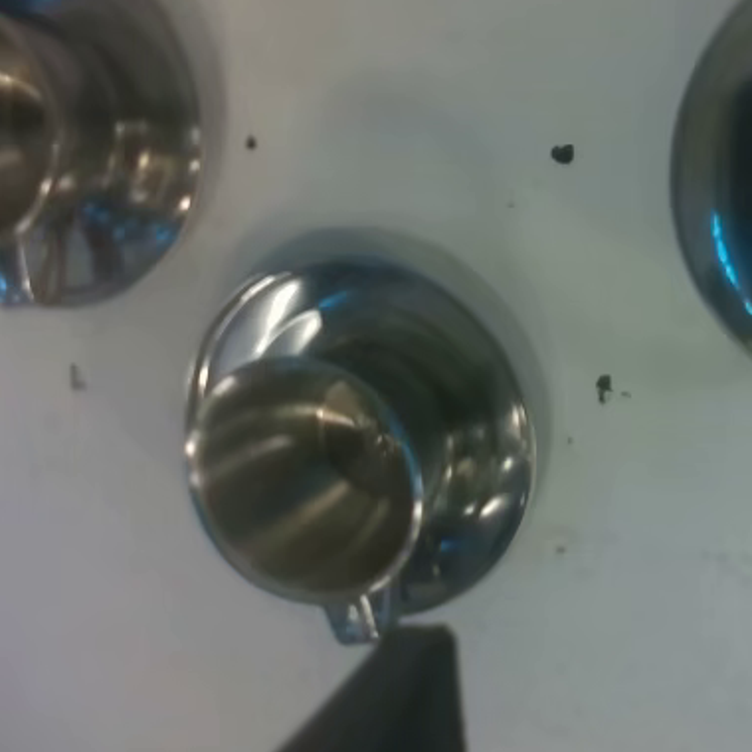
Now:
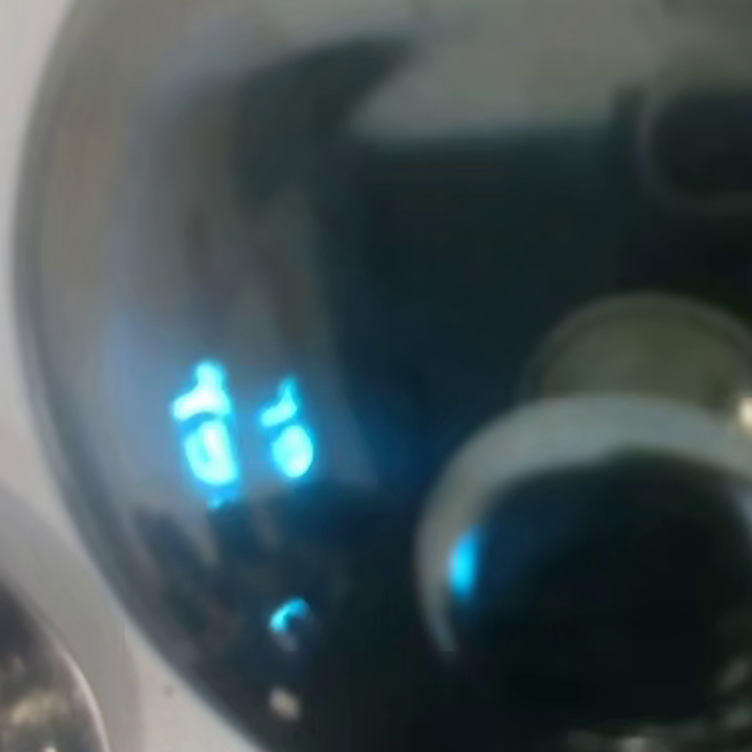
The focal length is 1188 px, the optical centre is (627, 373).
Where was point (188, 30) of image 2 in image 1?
[661, 39]
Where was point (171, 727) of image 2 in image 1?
[565, 470]
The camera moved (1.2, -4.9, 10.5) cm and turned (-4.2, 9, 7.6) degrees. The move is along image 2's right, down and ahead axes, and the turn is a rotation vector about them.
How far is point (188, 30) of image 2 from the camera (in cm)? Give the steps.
Same point in image 1: (661, 39)
Lens distortion: small
With the camera's turn undone = (661, 39) rotated by (4.2, -9, -7.6) degrees = (420, -50)
Shift in x = 420 - 188 = 232 px
Pixels from centre = 420 - 627 = -207 px
Depth = (focal length * move right - pixels from centre * move ahead) / shift = (1188 * 1.2 - (-207) * 10.5) / 232 = (1425.6 - (-2173.5)) / 232 = 3599.1 / 232 = 15.5 cm
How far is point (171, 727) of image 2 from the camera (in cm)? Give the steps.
Same point in image 1: (565, 470)
Lens distortion: small
With the camera's turn undone = (565, 470) rotated by (4.2, -9, -7.6) degrees = (384, 404)
Shift in y = 404 - 727 = -323 px
Pixels from centre = 404 - 373 = 31 px
Depth = (focal length * move down - pixels from centre * move ahead) / shift = (1188 * (-4.9) - 31 * 10.5) / (-323) = (-5821.2 - 325.5) / (-323) = -6146.7 / (-323) = 19.0 cm
